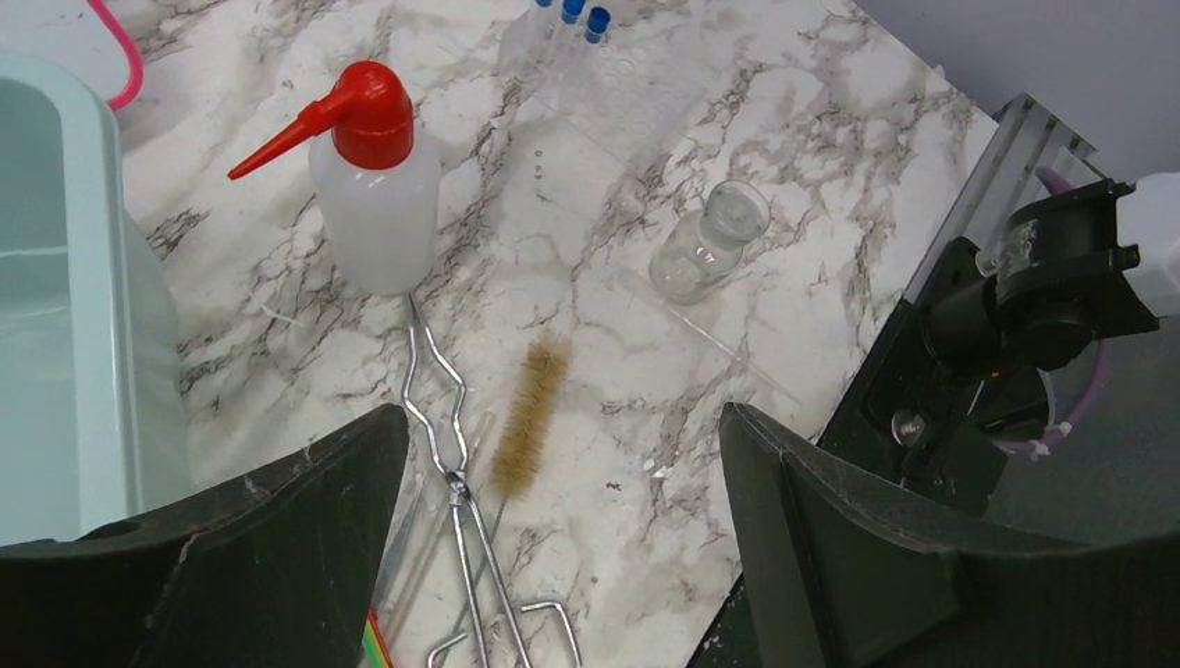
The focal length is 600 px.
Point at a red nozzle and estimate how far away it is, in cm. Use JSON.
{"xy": [366, 110], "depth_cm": 23.3}
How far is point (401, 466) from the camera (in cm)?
14.5
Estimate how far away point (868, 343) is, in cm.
44.4
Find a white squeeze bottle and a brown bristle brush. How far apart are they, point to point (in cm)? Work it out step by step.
White squeeze bottle: pixel (375, 160), depth ≈ 25.4 cm
Brown bristle brush: pixel (547, 361), depth ≈ 37.0 cm
Offset in the image plane ≈ 10.9 cm
Depth offset = 37.0 - 25.4 = 11.6 cm
Straight-line distance = √(offset in the image plane² + depth offset²) = √(10.9² + 11.6²) = 15.9 cm
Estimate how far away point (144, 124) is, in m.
0.352
